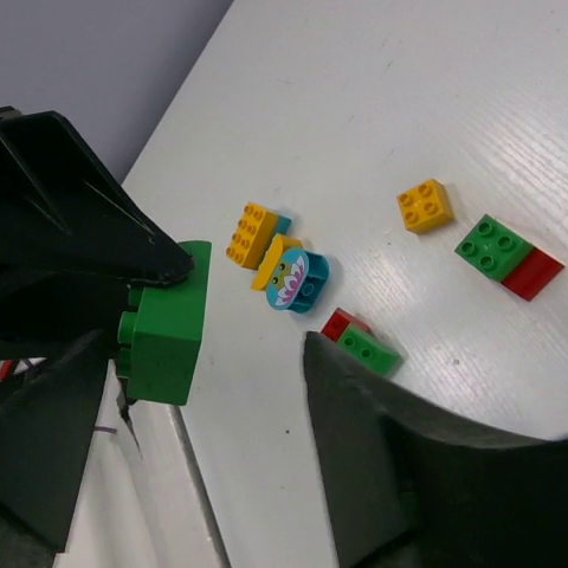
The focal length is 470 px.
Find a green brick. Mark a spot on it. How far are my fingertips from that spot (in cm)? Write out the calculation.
Where the fingertips would meet: at (204, 339), depth ≈ 14.9 cm
Green brick: at (494, 249), depth ≈ 30.2 cm
Forward = object depth − fingertip depth = 30.2 − 14.9 = 15.3 cm
Right of the fingertips ≈ 18.4 cm
Down from the fingertips ≈ -4.0 cm
Total distance = √(forward² + right² + down²) = √(15.3² + 18.4² + (-4.0)²) = 24.3 cm
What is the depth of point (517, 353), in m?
0.315
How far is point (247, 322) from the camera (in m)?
0.519
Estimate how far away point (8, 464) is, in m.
0.081
